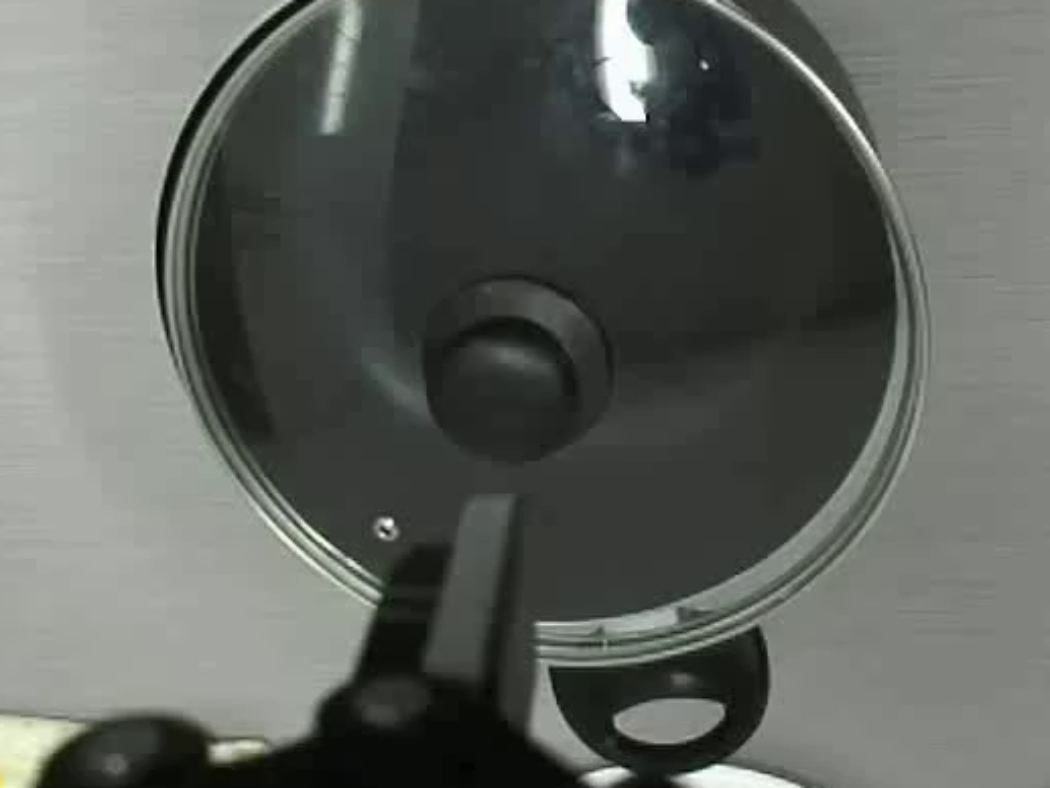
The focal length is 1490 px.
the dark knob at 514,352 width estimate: 5.3cm
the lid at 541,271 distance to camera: 46.6cm
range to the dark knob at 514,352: 42.6cm
